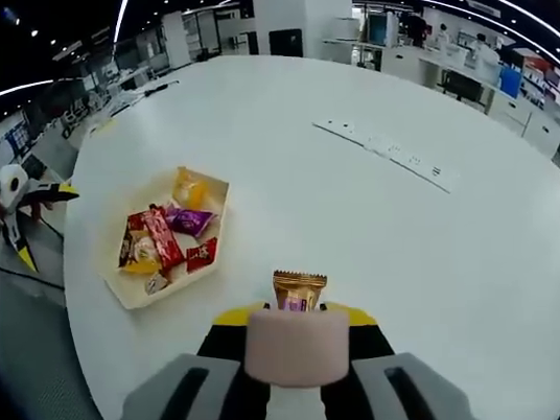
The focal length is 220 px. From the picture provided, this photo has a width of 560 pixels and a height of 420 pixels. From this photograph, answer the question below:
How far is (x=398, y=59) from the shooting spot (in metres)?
1.546

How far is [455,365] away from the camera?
12.2 cm

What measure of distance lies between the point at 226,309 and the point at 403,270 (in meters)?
0.192

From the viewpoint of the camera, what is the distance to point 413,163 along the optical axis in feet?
1.047

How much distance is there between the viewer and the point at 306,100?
1.728ft

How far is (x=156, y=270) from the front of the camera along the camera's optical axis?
0.221 meters

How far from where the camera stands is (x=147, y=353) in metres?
0.169

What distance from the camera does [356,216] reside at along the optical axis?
0.859 ft

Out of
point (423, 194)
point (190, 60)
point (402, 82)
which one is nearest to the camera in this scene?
point (423, 194)

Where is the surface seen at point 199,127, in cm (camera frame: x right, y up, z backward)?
(-19.9, 19.8, -48.5)

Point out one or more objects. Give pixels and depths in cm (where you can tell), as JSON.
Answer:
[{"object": "white power strip", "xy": [389, 152], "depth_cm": 34.5}, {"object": "gold-brown wrapped snack", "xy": [300, 289]}]

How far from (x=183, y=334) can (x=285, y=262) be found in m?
0.137

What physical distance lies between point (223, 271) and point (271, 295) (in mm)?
62

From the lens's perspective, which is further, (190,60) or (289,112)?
(190,60)

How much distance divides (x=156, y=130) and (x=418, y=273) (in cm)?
68.1

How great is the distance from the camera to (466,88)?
65.69 inches

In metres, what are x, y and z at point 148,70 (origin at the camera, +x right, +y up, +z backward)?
(-3.537, 3.626, -4.178)

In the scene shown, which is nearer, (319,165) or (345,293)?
(345,293)
